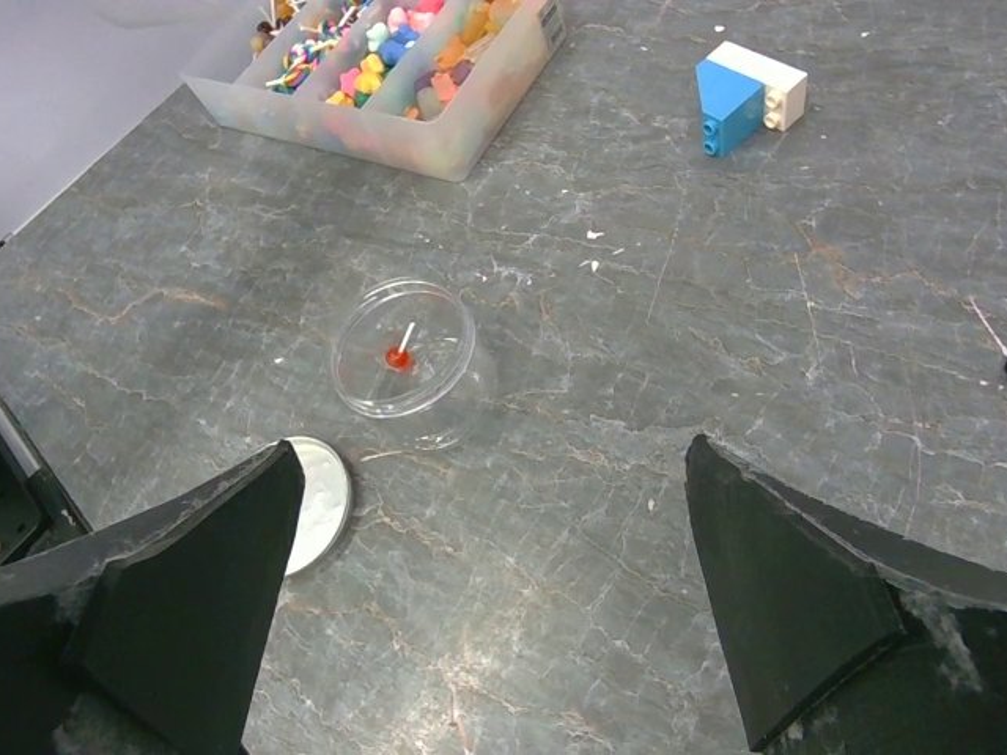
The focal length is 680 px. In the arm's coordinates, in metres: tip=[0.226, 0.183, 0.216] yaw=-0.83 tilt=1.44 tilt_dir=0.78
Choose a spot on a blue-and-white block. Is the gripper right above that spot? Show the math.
Blue-and-white block: at (730, 93)
Spot straight below the gripper: (616, 633)
Error right in the picture ≈ 0.104 m
Error up in the picture ≈ 0.306 m
Picture right, in the arm's axes = (cos(yaw), sin(yaw)) = (cos(-0.83), sin(-0.83)) = (0.675, -0.738)
Picture up, in the arm's axes = (-sin(yaw), cos(yaw)) = (0.738, 0.675)
Move = error right · picture right + error up · picture up = 0.104 · (0.675, -0.738) + 0.306 · (0.738, 0.675) = (0.296, 0.130) m
Goal = tip + move = (0.226, 0.183) + (0.296, 0.130) = (0.522, 0.313) m
Distance to move = √(0.296² + 0.130²) = 0.323 m
Lined up (within 0.02 m)? 0.323 ≥ 0.02, so no
